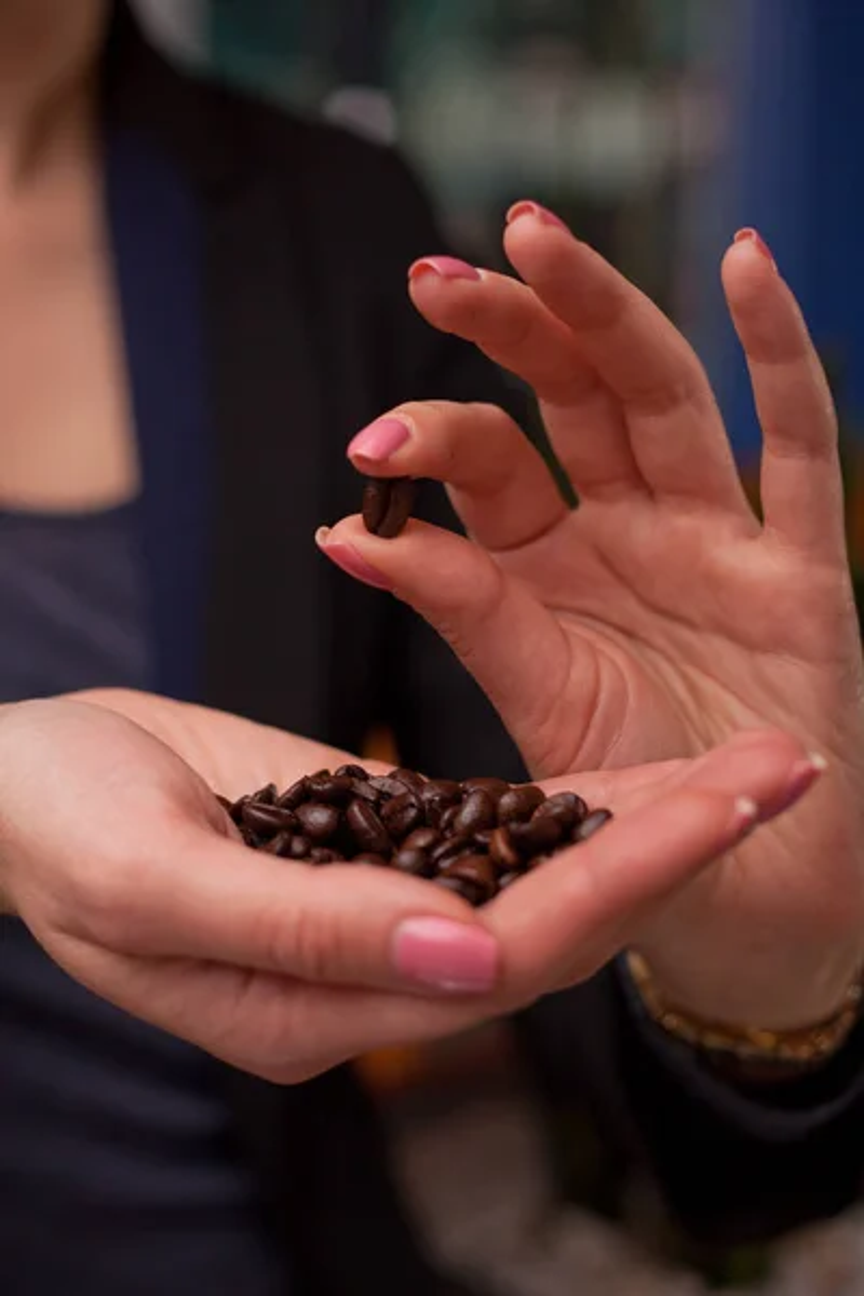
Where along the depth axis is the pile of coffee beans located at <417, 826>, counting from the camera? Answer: The pile of coffee beans located at <417, 826> appears at a camera distance of 372 mm.
